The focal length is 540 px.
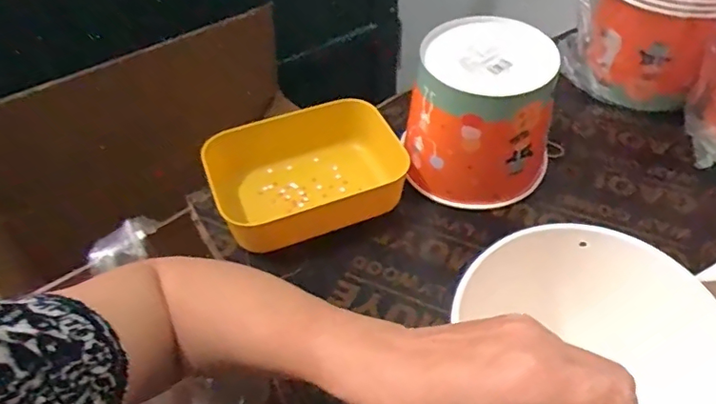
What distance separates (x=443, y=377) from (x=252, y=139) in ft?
1.356

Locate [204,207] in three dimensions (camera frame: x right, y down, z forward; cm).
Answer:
(-16.8, 0.6, 59.7)

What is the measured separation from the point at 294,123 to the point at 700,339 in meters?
0.428

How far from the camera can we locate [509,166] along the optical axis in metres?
0.542

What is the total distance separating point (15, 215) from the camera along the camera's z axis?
29.77 inches

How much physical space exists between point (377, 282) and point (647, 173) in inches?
12.95

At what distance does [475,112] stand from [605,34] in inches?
10.42

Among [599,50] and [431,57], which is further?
[599,50]

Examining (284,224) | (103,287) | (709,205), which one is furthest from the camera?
(709,205)

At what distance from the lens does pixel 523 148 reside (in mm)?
531

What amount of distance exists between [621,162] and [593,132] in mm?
56

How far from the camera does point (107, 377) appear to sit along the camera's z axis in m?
0.308

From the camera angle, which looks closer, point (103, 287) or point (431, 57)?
point (103, 287)

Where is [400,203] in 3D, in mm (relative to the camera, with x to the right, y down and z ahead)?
(44, 1, 569)

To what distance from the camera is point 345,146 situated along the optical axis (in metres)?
0.634

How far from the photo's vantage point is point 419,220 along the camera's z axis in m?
0.555

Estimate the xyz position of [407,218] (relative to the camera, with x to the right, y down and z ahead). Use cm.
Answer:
(5.1, 1.7, 55.7)

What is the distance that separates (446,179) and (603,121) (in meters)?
0.246

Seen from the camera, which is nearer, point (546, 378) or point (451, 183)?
point (546, 378)

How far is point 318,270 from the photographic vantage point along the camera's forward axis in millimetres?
534

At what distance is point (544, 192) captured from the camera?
580 millimetres

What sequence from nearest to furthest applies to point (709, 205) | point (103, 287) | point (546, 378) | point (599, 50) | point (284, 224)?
point (546, 378)
point (103, 287)
point (284, 224)
point (709, 205)
point (599, 50)

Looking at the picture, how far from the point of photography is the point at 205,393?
2.417ft
